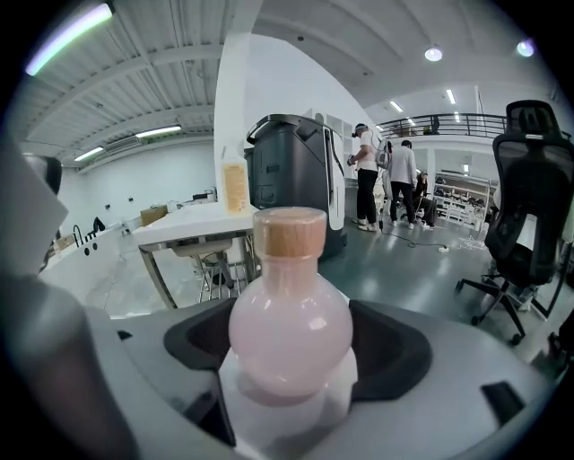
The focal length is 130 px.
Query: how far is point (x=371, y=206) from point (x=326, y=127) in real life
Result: About 146.6 centimeters, straight-line.
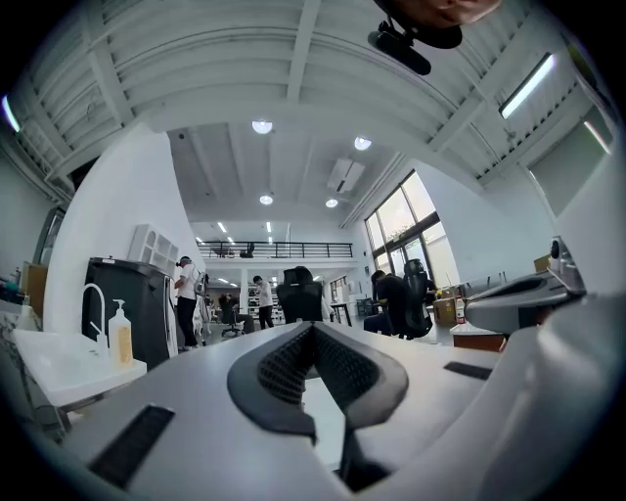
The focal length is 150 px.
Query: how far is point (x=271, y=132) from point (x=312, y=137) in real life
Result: About 135.4 centimeters, straight-line.
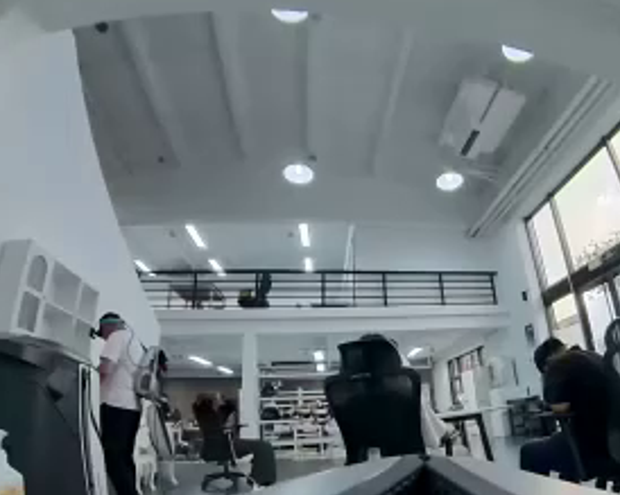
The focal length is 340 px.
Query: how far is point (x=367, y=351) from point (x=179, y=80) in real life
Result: About 579.0 centimeters, straight-line.
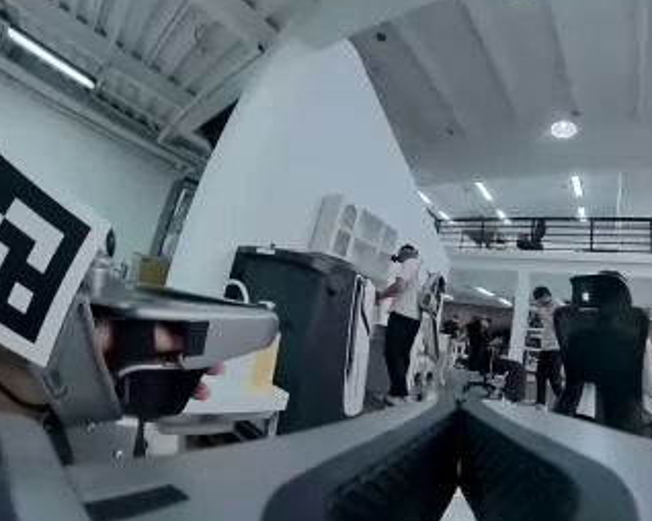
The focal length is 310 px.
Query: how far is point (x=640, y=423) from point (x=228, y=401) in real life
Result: About 158.9 centimeters, straight-line.
